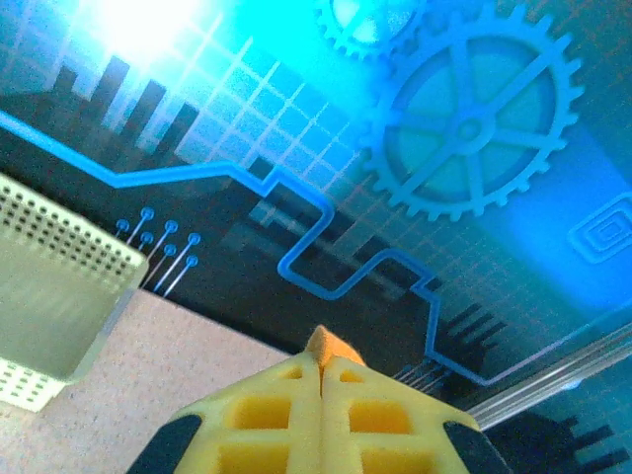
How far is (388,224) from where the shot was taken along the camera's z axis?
581 millimetres

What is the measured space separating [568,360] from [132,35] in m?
0.97

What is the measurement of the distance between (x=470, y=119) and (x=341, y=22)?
0.21 m

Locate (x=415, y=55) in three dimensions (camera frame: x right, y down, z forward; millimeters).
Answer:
(114, -208, 440)

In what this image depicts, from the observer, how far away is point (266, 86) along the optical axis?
17.58 inches

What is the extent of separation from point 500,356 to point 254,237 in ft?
1.94

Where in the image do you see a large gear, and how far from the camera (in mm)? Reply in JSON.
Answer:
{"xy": [464, 128], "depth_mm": 499}

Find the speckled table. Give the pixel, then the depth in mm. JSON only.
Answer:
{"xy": [188, 346], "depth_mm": 586}

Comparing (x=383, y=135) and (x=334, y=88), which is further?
(x=383, y=135)

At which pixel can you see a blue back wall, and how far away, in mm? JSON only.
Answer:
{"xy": [197, 118], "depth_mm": 463}

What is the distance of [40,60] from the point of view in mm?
412

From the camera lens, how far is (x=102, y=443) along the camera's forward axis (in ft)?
1.40

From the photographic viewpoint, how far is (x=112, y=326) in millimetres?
438

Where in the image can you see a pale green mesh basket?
[49, 286]

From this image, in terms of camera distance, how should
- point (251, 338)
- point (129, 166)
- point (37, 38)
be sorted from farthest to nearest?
1. point (251, 338)
2. point (129, 166)
3. point (37, 38)

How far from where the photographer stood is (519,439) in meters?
0.84

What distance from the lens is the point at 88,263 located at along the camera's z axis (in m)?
0.53

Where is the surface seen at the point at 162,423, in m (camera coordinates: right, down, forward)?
(-0.195, 0.237, 0.485)

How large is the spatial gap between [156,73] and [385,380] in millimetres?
453

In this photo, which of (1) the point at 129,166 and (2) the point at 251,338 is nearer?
(1) the point at 129,166

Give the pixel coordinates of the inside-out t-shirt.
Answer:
[333,346]

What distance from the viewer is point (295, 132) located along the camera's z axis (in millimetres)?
484
